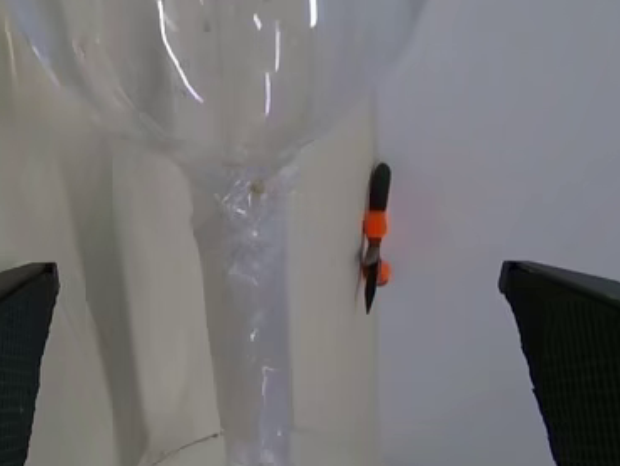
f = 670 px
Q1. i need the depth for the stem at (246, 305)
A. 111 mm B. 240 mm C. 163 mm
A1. A

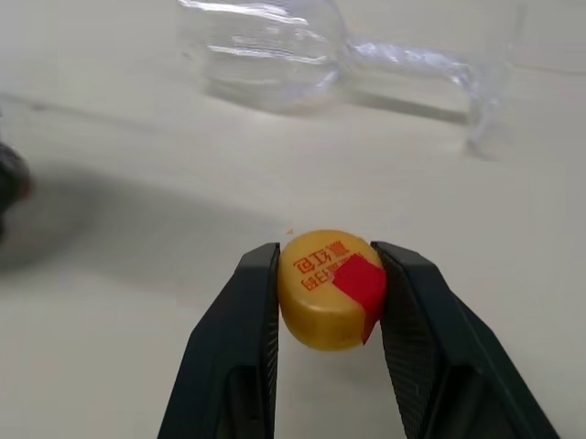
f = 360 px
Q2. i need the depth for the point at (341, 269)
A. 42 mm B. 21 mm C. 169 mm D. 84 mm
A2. D

